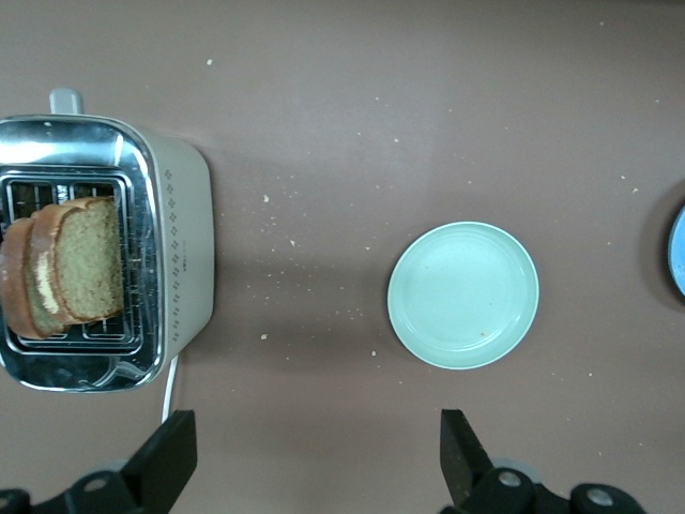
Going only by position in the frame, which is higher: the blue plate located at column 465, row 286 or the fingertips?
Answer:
In the frame, the blue plate located at column 465, row 286 appears higher than the fingertips.
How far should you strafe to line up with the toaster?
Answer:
22.8 cm left, approximately.
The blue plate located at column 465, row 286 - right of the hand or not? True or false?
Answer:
True.
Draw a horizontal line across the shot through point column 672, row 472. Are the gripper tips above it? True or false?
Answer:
True.
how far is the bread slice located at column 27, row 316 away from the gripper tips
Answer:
The gap is 29.0 cm.
